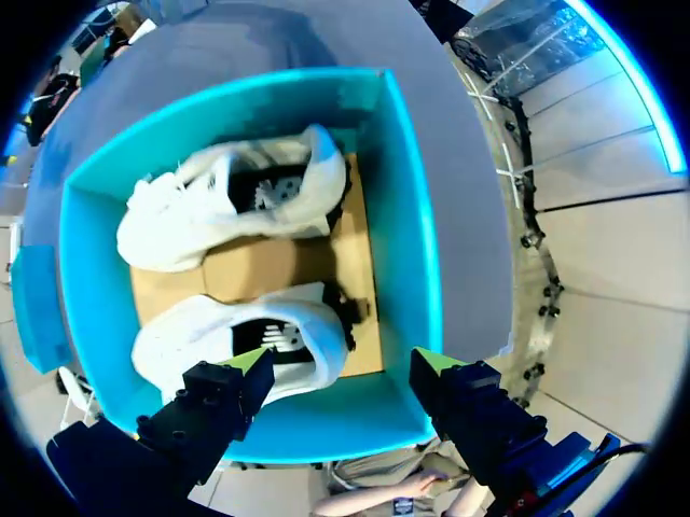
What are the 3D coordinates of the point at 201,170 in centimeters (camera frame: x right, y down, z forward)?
(-11.9, -7.8, 15.3)

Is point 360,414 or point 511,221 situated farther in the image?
point 511,221

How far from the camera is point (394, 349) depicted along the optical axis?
221 millimetres

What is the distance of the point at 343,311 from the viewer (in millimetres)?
265

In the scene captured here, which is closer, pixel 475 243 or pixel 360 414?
pixel 360 414

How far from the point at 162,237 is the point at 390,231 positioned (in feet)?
0.69

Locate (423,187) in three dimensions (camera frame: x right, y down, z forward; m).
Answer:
(0.050, -0.048, 0.132)

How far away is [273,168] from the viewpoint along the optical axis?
0.20 m

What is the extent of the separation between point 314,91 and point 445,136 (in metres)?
0.23

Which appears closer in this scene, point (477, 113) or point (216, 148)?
point (216, 148)

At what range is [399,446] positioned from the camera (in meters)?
0.14

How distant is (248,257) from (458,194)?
29.3 cm

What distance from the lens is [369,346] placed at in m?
0.27

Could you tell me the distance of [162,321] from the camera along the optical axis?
235 mm

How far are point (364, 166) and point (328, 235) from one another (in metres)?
0.09

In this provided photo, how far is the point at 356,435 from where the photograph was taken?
6.04 inches

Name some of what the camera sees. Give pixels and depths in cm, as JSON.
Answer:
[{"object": "shoebox", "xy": [415, 215], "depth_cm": 13.9}]

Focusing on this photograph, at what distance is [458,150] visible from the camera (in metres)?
0.28
